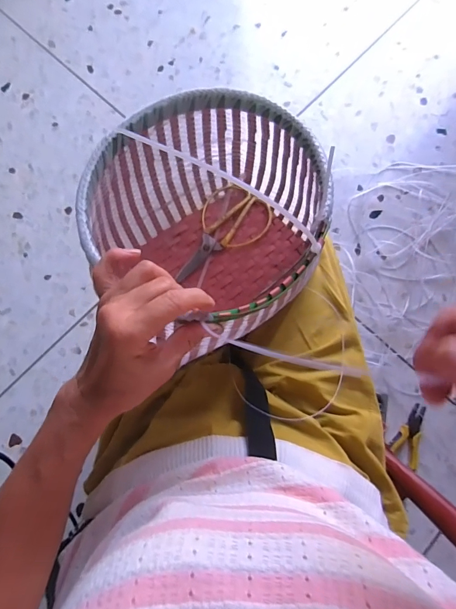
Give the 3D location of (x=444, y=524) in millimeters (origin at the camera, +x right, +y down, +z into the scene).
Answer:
(244, 247, 410)

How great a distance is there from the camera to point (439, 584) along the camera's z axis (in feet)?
0.816

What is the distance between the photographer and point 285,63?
1.048 metres

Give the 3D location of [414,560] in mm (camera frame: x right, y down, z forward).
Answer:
(135, 184, 263)

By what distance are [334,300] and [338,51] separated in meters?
0.948

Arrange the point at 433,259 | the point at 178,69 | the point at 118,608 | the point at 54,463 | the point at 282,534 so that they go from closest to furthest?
the point at 118,608
the point at 282,534
the point at 54,463
the point at 433,259
the point at 178,69

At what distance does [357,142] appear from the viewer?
99.9 cm

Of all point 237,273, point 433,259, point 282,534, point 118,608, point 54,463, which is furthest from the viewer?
point 433,259

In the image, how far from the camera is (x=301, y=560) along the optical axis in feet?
0.727

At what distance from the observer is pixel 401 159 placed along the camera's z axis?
98.9cm

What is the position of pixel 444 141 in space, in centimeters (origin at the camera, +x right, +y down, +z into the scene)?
(59.9, -45.0, 100.7)

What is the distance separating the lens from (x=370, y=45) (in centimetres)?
106.2

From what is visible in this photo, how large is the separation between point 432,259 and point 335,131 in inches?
17.03

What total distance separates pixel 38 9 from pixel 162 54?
403mm

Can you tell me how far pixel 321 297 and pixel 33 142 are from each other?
92.9 cm

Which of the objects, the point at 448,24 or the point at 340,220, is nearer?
the point at 340,220

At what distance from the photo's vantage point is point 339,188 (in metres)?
0.948

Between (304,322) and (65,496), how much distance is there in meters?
0.324

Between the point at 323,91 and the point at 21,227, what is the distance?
90.2 centimetres

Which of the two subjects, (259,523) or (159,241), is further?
(159,241)

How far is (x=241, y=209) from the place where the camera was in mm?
519

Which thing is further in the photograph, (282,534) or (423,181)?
(423,181)

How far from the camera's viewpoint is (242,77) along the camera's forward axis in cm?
103.8
